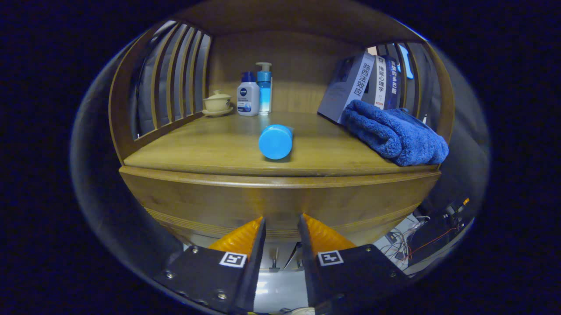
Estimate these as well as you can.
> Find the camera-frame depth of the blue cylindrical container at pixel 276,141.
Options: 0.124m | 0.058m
0.124m
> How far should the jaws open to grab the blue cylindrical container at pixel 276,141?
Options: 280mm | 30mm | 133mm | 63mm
30mm
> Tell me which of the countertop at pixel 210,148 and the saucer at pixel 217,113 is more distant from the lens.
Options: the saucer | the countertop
the saucer
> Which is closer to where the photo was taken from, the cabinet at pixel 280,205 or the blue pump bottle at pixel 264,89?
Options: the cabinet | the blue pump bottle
the cabinet
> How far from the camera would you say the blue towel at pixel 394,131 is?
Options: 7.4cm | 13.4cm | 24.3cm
13.4cm
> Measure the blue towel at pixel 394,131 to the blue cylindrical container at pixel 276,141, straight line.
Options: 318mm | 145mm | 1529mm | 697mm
145mm
